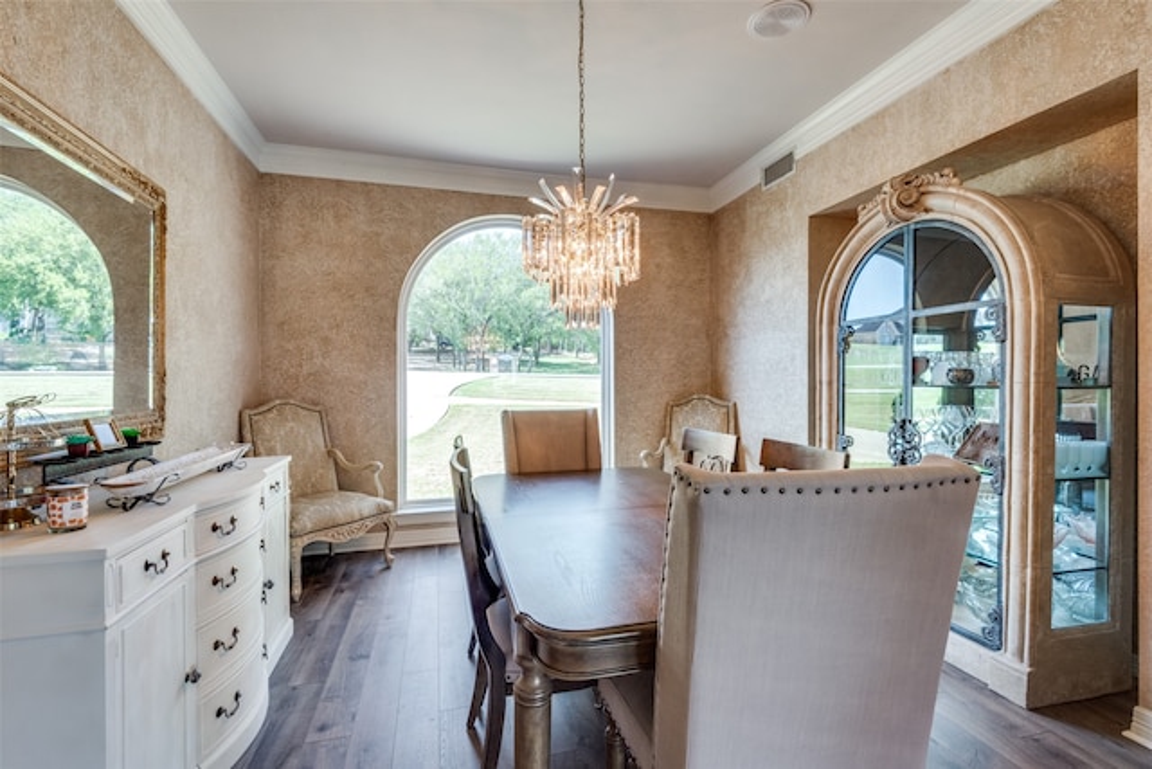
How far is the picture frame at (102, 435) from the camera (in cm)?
177.4
